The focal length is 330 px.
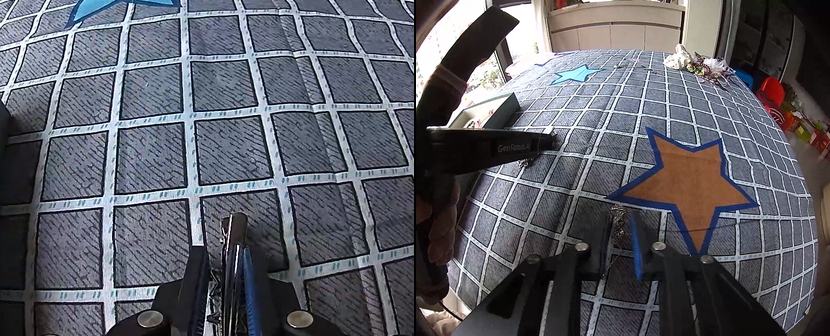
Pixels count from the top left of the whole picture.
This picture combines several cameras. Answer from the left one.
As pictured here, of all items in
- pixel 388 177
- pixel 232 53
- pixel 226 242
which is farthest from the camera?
pixel 232 53

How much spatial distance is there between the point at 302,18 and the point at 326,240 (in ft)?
0.516

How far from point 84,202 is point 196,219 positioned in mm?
53

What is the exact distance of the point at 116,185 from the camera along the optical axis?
15.1cm

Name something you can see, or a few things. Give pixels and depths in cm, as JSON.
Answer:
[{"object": "silver star-studded metal hair clip", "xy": [232, 260], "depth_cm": 12.2}]

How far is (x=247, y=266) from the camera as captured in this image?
10.6cm

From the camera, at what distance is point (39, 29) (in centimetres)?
21.5

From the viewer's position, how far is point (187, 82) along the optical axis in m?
0.180

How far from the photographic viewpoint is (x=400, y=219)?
139 mm

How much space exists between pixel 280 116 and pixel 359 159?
0.155ft

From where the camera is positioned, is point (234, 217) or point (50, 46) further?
point (50, 46)

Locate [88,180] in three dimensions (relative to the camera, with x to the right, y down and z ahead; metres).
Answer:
(-0.057, 0.006, 0.151)

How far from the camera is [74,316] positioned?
0.399 ft

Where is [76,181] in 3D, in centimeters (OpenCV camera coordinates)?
(-6.3, 0.7, 15.1)

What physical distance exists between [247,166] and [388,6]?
0.692ft

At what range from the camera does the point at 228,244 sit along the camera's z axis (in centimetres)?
12.7

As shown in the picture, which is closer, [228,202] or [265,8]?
[228,202]

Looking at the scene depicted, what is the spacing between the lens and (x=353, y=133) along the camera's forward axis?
165 millimetres
